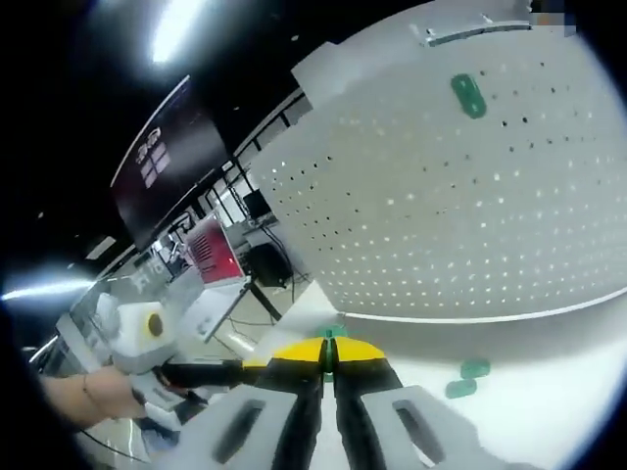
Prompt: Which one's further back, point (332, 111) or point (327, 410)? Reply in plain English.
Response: In this photo, of point (332, 111) and point (327, 410), the more distant one is point (327, 410).

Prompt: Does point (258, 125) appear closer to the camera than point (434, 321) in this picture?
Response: No

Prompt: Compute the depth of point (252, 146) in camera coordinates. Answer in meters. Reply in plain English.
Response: The distance between the lens and point (252, 146) is 4.462 meters.

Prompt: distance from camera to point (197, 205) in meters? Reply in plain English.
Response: The photo places point (197, 205) at a depth of 0.660 meters.

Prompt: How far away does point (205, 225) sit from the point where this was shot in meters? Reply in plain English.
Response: The estimated depth of point (205, 225) from the camera is 0.625 meters.

